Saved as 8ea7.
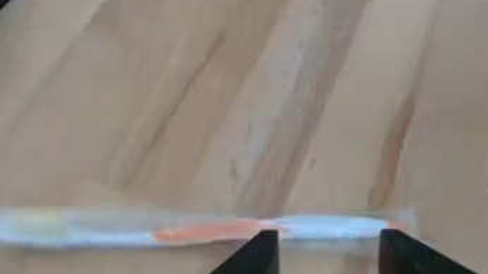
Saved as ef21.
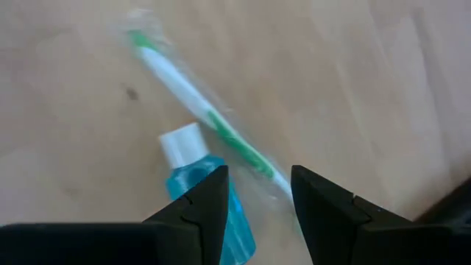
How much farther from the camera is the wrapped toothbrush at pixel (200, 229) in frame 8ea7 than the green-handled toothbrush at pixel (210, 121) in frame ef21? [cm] 5.8 cm
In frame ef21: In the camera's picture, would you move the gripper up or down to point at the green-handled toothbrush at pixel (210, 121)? up
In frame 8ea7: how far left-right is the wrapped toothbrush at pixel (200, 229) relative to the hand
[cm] left by 4.8 cm
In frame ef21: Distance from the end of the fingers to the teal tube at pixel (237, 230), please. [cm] ~5.7 cm
